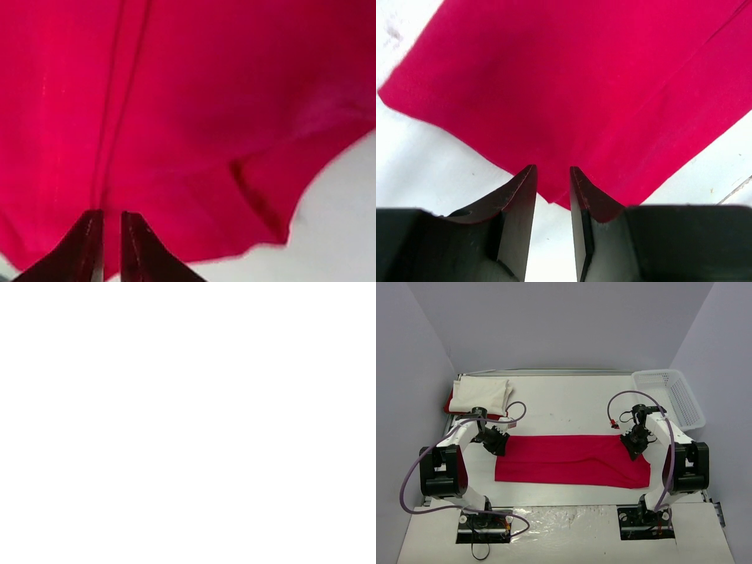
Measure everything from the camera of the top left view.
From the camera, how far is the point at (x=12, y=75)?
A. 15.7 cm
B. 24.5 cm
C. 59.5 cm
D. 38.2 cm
A.
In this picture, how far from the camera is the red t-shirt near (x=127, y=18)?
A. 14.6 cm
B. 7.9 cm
A.
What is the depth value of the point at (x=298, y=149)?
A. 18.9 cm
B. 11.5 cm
A.
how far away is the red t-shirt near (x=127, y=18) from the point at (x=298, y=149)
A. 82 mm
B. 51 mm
A.
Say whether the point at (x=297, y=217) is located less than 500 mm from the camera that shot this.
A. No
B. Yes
B.
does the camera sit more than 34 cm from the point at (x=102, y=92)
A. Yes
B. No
B.
